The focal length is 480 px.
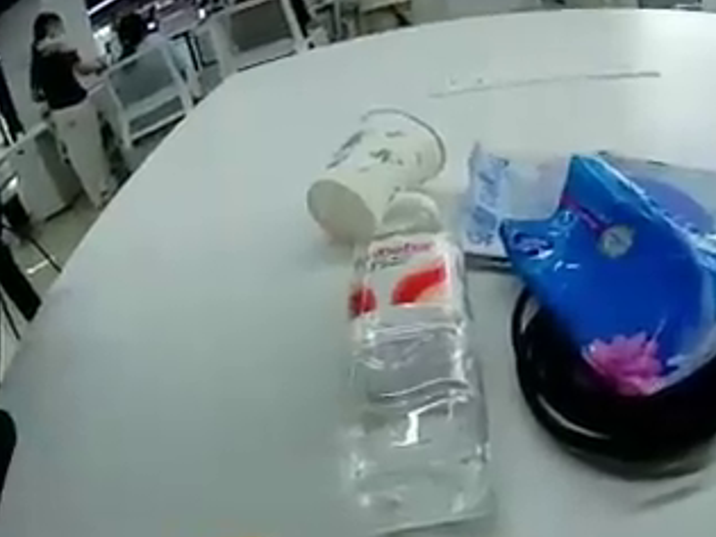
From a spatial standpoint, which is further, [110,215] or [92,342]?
[110,215]

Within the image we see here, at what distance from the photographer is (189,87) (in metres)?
2.659

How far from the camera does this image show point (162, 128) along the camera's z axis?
8.942 feet

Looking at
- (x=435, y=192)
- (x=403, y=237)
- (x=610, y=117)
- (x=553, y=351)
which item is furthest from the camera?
(x=610, y=117)

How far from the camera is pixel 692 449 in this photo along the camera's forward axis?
0.478 feet

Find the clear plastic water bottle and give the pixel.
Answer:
[414, 378]

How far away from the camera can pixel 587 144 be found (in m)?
0.365

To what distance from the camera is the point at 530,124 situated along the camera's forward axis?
421 millimetres

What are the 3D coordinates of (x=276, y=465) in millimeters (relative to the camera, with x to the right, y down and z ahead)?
(-42, 87, 207)

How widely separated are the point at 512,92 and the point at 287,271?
344 millimetres

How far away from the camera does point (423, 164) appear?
315 millimetres

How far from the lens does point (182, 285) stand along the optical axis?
35.9cm

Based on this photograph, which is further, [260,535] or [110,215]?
[110,215]

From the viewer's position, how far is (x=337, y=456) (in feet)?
0.660

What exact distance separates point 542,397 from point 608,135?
295 millimetres

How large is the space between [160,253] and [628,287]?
38.1cm

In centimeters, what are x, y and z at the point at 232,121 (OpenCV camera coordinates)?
(-20.3, -22.4, 70.6)

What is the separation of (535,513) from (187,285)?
0.295m
